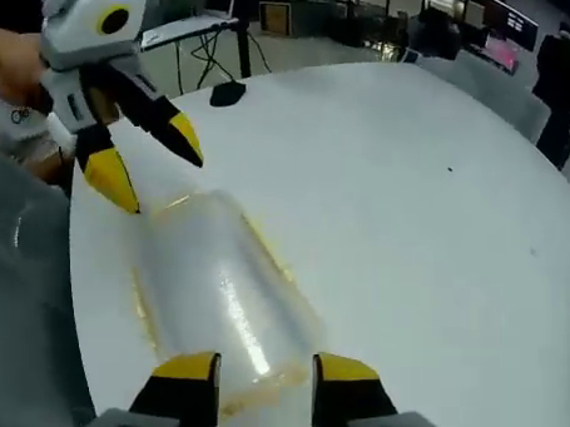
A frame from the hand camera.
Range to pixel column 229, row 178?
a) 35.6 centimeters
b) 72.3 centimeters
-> a
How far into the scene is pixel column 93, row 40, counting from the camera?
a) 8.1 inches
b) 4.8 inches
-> b
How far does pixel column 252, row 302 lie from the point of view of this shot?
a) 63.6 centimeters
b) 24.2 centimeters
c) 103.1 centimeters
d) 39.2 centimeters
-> b
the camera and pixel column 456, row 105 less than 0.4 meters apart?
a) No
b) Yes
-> a
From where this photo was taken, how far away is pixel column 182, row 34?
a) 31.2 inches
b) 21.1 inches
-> b
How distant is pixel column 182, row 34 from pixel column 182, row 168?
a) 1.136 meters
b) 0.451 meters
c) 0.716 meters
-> b
